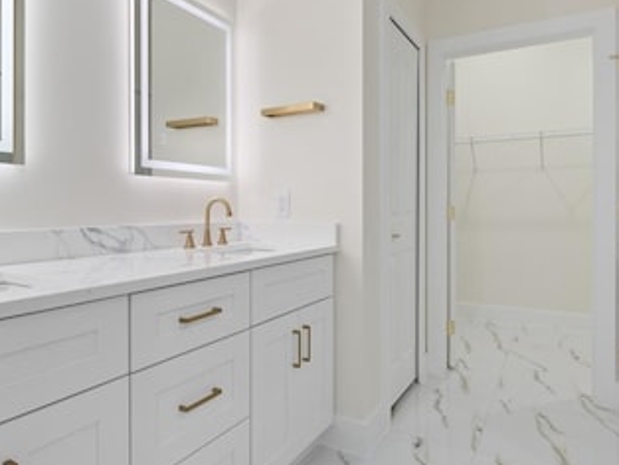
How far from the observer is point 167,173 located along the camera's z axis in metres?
1.94

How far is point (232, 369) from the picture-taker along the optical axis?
146 cm

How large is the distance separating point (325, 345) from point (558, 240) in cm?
281

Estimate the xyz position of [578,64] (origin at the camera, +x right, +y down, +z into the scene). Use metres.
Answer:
(2.31, -1.46, 3.82)

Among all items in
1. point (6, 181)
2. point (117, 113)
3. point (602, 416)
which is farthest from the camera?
point (602, 416)

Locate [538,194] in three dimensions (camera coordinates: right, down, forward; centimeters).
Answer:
(199, -35, 398)

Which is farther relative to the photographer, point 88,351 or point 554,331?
point 554,331

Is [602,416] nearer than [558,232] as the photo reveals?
Yes

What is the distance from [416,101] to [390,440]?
187 centimetres

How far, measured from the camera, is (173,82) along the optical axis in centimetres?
195

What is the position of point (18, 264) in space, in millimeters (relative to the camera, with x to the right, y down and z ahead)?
(-886, 86, 1427)

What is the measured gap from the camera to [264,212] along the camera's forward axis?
89.5 inches

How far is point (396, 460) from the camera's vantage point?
2.08m

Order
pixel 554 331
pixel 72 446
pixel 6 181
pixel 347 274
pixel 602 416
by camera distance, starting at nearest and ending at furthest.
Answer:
pixel 72 446
pixel 6 181
pixel 347 274
pixel 602 416
pixel 554 331

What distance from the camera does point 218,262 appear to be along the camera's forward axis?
148 centimetres

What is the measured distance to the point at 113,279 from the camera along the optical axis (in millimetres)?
1109

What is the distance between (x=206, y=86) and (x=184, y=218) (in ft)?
2.10

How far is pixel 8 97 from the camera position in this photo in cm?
137

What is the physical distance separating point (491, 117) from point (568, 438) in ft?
9.25

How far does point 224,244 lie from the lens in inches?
83.2

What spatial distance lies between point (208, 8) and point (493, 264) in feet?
10.8

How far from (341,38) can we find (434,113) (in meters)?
1.09

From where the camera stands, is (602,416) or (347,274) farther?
(602,416)
